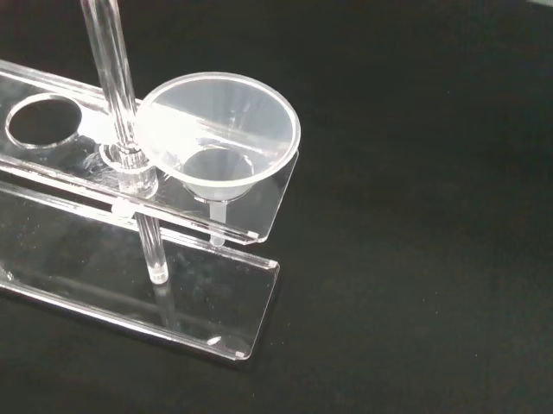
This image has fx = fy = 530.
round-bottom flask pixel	round-bottom flask not found
